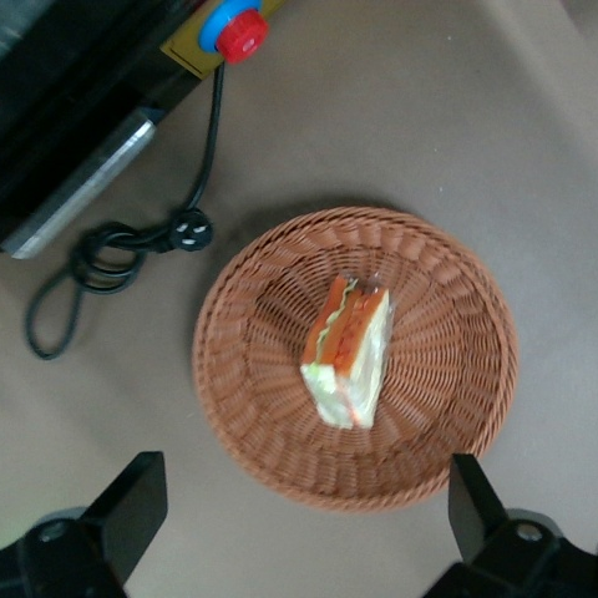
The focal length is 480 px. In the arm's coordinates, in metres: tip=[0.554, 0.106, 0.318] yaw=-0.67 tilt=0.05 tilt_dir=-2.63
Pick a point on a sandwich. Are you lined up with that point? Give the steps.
Sandwich: at (350, 355)
Going straight down, the gripper lands at: (336, 304)
Offset right in the picture ≈ 0.012 m
Offset up in the picture ≈ -0.026 m
Picture right, in the arm's axes = (cos(yaw), sin(yaw)) = (cos(-0.67), sin(-0.67)) = (0.784, -0.621)
Picture up, in the arm's axes = (-sin(yaw), cos(yaw)) = (0.621, 0.784)
Move = offset right · picture right + offset up · picture up = 0.012 · (0.784, -0.621) + (-0.026) · (0.621, 0.784) = (-0.007, -0.028) m
Target = tip + move = (0.554, 0.106) + (-0.007, -0.028) = (0.547, 0.078) m
Distance to move = √((-0.007)² + (-0.028)²) = 0.029 m
Lined up (within 0.02 m)? 0.029 ≥ 0.02, so no
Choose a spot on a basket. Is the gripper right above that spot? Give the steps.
Basket: at (444, 424)
Going straight down, the gripper lands at: (336, 304)
Offset right in the picture ≈ 0.104 m
Offset up in the picture ≈ -0.133 m
Picture right, in the arm's axes = (cos(yaw), sin(yaw)) = (cos(-0.67), sin(-0.67)) = (0.784, -0.621)
Picture up, in the arm's axes = (-sin(yaw), cos(yaw)) = (0.621, 0.784)
Move = offset right · picture right + offset up · picture up = 0.104 · (0.784, -0.621) + (-0.133) · (0.621, 0.784) = (-0.001, -0.169) m
Target = tip + move = (0.554, 0.106) + (-0.001, -0.169) = (0.553, -0.063) m
Distance to move = √((-0.001)² + (-0.169)²) = 0.169 m
Lined up (within 0.02 m)? 0.169 ≥ 0.02, so no
